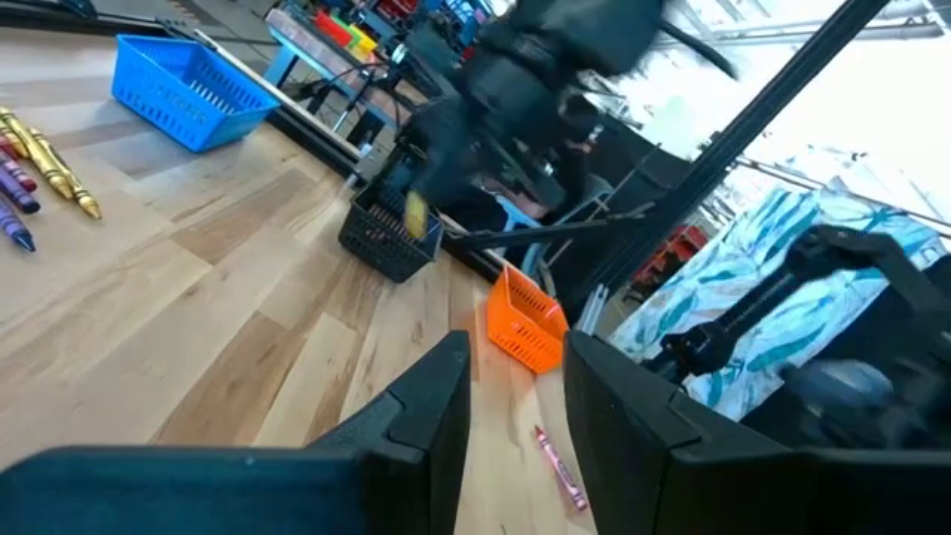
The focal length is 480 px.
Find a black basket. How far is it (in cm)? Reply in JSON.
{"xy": [375, 238], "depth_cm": 53.2}
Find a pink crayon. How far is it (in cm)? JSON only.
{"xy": [569, 485], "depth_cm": 46.7}
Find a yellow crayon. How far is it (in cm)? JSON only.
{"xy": [80, 193], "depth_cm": 32.5}
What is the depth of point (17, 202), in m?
0.289
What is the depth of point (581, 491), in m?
0.473
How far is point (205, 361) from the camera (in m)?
0.297
